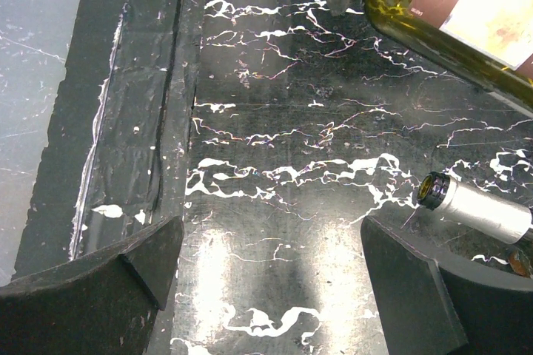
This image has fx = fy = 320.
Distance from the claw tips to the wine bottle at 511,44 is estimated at 7.9 in.
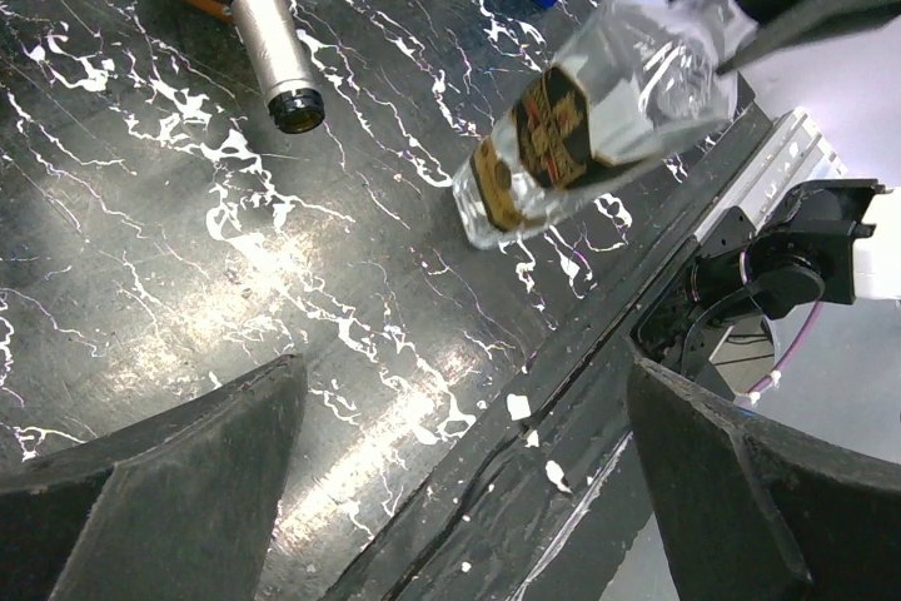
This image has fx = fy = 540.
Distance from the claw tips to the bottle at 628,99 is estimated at 6.1 in.
